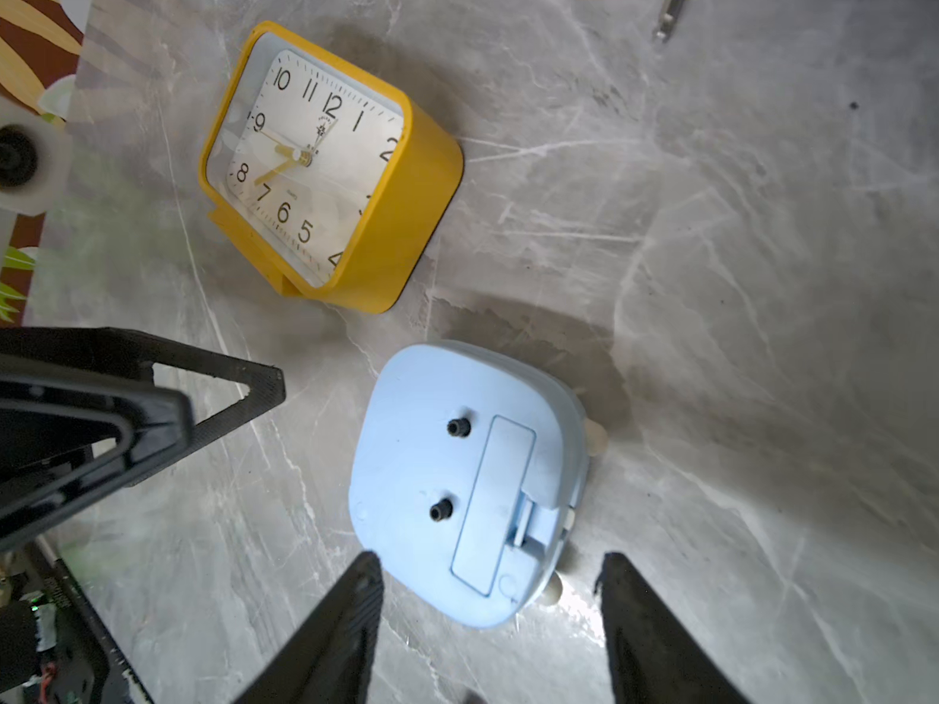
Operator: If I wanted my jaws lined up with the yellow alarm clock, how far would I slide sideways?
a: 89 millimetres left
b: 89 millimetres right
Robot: a: 89 millimetres left
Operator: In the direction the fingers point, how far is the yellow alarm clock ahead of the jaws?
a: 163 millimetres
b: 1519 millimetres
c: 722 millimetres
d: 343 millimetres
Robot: a: 163 millimetres
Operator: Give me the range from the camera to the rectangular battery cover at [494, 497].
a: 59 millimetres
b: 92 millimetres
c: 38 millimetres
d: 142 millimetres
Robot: d: 142 millimetres
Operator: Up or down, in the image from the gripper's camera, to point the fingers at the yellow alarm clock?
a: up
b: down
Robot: a: up
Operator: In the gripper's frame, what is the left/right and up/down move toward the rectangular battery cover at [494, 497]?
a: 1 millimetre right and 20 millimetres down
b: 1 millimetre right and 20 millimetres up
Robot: a: 1 millimetre right and 20 millimetres down
